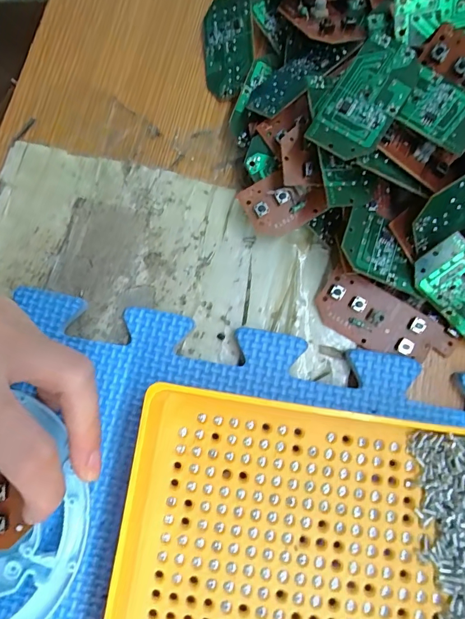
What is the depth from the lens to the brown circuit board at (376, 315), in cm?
19.5
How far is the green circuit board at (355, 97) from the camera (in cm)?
17.5
